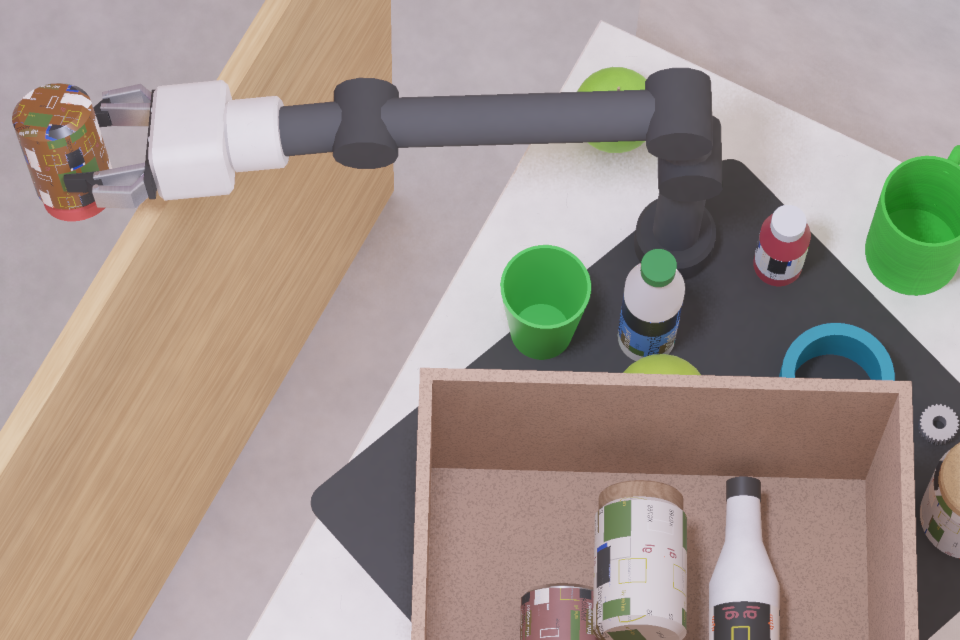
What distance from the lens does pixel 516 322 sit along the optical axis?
111.46 inches

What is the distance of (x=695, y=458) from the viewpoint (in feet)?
9.303

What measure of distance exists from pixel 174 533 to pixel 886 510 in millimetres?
973

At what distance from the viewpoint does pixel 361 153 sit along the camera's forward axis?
8.977 feet

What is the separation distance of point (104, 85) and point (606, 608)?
49.15 inches

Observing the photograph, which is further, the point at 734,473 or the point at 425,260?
the point at 425,260

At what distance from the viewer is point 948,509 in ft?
9.108

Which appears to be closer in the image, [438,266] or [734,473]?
[734,473]

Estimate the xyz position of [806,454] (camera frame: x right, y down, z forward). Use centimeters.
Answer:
(27.9, 11.5, 281.9)

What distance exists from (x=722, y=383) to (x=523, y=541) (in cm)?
27.5

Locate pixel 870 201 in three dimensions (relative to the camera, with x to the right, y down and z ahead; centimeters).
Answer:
(35.3, -10.7, 298.0)

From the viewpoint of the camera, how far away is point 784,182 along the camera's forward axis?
9.796ft

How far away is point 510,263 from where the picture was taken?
283.7 centimetres

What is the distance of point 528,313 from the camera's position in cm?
292.8

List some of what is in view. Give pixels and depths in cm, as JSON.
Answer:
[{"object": "gear", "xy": [944, 418], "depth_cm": 289.1}, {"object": "bottle", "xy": [782, 246], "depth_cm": 287.6}]

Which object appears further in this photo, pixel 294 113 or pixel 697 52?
pixel 697 52

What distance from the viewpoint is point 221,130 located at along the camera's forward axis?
273.1 cm

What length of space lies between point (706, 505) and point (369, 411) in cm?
79.2
